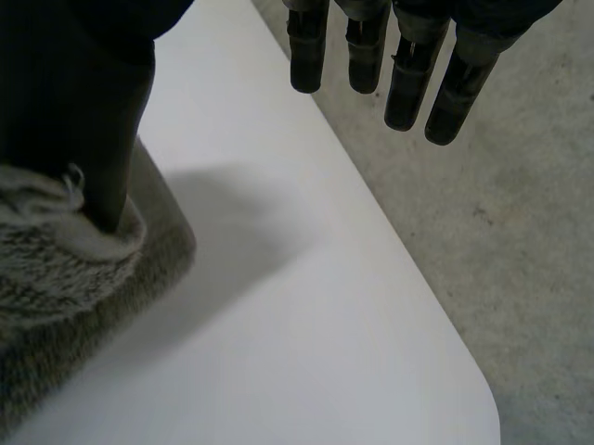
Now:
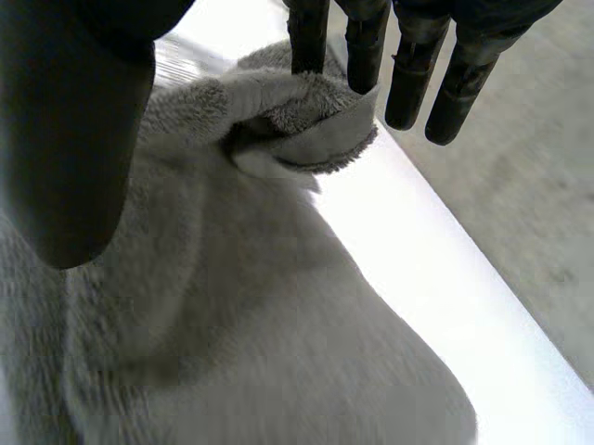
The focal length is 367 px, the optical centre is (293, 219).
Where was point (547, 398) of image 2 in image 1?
[311, 196]
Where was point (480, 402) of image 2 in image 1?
[167, 155]
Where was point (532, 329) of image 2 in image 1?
[333, 151]
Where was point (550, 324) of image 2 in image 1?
[358, 152]
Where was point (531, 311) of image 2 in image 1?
[341, 139]
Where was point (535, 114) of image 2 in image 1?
out of view
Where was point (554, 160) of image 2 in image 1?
out of view
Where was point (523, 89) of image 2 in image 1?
out of view
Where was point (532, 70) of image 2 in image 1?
out of view
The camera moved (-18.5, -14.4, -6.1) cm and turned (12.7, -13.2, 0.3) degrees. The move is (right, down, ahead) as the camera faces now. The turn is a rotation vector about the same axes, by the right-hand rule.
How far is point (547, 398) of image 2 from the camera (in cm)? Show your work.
Same point in image 1: (311, 196)
Lens distortion: small
Corrected for the turn = (311, 196) rotated by (-12.7, 13.2, -0.3) degrees = (399, 279)
Parallax in x = 399 - 547 = -148 px
Pixels from centre = 399 - 293 = 106 px
Depth = (focal length × move right - pixels from centre × move ahead) / parallax = (367 × (-18.5) - 106 × (-6.1)) / (-148) = (-6789.5 - (-646.6)) / (-148) = -6142.9 / (-148) = 41.5 cm
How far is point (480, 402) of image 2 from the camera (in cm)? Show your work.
Same point in image 1: (167, 155)
Lens distortion: small
Corrected for the turn = (167, 155) rotated by (-12.7, 13.2, -0.3) degrees = (257, 239)
Parallax in x = 257 - 480 = -223 px
Pixels from centre = 257 - 293 = -36 px
Depth = (focal length × move right - pixels from centre × move ahead) / parallax = (367 × (-18.5) - (-36) × (-6.1)) / (-223) = (-6789.5 - 219.6) / (-223) = -7009.1 / (-223) = 31.4 cm
